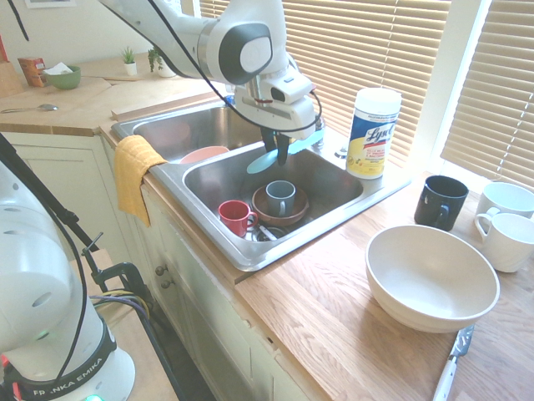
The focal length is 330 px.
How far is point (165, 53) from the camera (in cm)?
53.5
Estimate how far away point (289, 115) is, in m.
0.601
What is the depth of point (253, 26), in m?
0.471
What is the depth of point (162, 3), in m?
0.487
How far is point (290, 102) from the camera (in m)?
0.567
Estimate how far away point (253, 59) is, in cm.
49.4
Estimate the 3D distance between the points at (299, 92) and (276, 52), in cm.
7.5
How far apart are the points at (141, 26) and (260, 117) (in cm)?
27.1
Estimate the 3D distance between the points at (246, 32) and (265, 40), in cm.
4.3
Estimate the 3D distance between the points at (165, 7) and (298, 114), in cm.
26.2
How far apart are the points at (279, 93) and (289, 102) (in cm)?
2.3
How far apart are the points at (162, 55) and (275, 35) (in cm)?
18.9
